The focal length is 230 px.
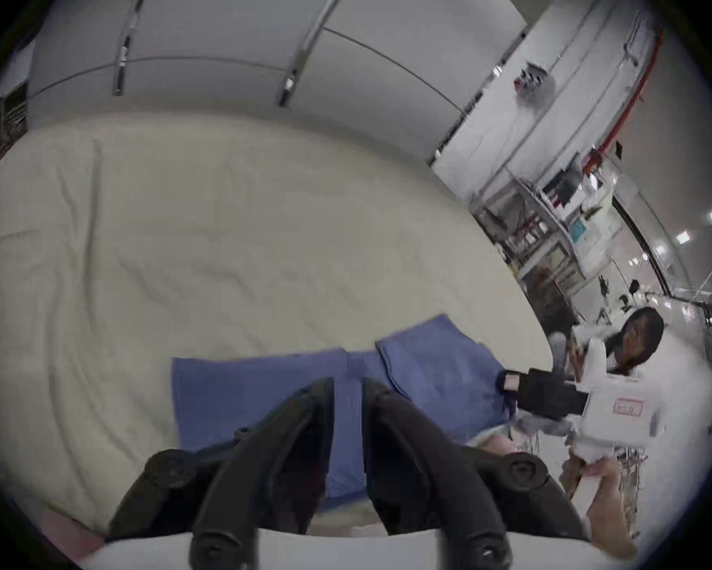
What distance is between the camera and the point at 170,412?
5.37 inches

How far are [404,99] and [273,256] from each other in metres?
1.500

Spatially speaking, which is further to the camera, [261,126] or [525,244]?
[525,244]

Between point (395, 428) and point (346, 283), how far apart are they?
257 millimetres

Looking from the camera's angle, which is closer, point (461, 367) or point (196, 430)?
point (196, 430)

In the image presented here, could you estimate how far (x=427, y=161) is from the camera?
5.417 feet

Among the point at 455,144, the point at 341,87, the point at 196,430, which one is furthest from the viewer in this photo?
the point at 455,144

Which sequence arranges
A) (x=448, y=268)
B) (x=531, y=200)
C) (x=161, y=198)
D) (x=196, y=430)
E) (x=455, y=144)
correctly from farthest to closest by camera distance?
1. (x=455, y=144)
2. (x=531, y=200)
3. (x=448, y=268)
4. (x=161, y=198)
5. (x=196, y=430)

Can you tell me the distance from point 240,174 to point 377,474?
44.4 cm

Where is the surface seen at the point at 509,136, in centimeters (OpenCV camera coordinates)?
(144.4, -137.7, 150.6)

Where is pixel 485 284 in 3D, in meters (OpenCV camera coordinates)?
(0.344, 0.000, 0.545)

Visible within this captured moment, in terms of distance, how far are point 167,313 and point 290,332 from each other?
0.138 m

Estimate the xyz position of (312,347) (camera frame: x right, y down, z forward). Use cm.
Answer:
(-4.8, 7.0, 24.4)

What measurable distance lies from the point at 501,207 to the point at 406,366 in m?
2.204

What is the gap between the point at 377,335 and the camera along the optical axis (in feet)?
0.966

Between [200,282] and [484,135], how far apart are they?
8.267 ft

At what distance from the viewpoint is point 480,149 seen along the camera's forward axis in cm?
176.6

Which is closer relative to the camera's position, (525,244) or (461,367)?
(461,367)

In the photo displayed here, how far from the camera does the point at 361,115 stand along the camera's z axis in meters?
1.170

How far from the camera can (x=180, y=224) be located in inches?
9.29

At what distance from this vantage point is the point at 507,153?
157.5 cm

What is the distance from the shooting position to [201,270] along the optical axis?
224 mm

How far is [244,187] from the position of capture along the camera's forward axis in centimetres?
32.9
